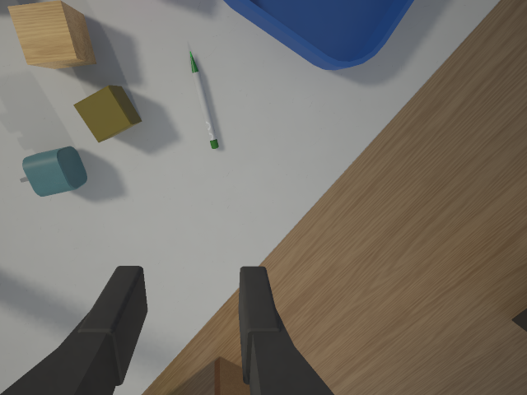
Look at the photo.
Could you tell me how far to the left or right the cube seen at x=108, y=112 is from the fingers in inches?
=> left by 3.9
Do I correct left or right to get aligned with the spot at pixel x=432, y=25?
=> right
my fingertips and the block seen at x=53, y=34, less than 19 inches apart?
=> yes
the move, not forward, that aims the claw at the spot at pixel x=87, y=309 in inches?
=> left by 7.2 and down by 8.7
